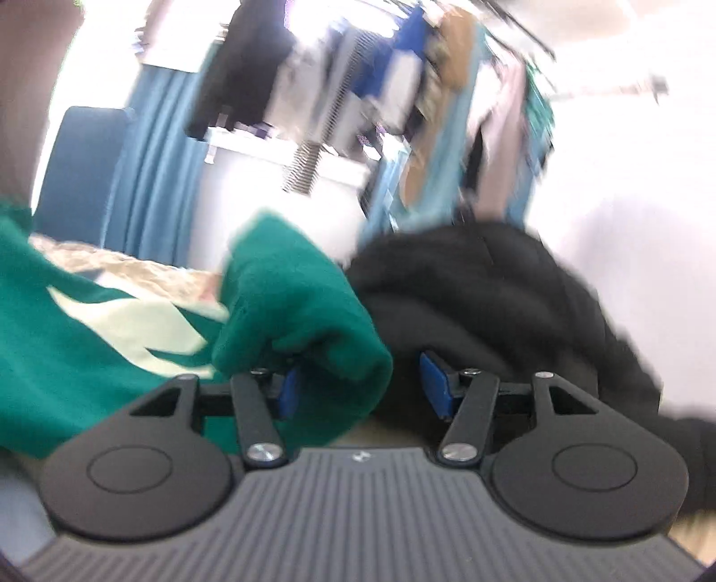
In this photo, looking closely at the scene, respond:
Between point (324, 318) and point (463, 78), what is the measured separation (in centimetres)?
132.8

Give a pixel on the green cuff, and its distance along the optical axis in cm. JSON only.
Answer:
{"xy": [304, 323], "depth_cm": 11.5}

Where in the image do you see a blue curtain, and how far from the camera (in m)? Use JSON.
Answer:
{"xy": [148, 188], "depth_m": 1.638}

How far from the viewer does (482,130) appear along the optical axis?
1.411 meters

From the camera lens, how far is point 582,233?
67.75 inches

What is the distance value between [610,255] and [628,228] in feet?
0.649

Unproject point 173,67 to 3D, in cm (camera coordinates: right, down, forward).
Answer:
(-117.1, -133.3, 148.4)

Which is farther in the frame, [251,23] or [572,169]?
[572,169]

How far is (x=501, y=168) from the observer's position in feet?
4.512

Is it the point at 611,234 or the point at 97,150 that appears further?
the point at 611,234

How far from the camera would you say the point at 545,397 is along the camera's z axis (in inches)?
2.95

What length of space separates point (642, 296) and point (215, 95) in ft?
7.003

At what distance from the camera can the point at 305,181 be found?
161.4 cm

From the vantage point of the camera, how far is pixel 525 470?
4.8cm

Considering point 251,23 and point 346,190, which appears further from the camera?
point 346,190

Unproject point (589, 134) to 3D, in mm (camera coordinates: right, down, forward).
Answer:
(1525, -1008, 1700)

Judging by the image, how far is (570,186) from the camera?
185.4 centimetres

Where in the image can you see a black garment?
[492, 305]

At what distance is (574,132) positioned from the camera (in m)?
1.827

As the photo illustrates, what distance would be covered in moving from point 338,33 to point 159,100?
46.94 inches
